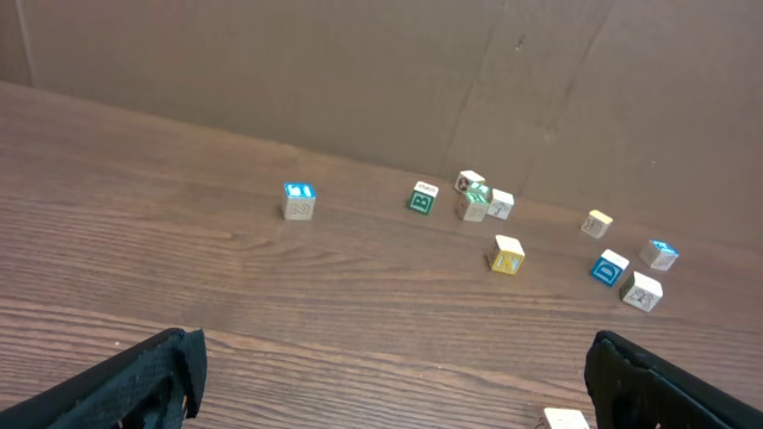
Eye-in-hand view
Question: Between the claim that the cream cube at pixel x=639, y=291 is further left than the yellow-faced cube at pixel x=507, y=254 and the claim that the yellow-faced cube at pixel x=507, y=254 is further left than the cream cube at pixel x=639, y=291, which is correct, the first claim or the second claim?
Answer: The second claim

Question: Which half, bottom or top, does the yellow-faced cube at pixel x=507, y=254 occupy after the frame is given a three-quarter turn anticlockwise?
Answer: Bottom

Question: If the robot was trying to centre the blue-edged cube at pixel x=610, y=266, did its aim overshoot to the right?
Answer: No

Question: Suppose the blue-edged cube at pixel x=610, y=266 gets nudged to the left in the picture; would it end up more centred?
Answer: Yes

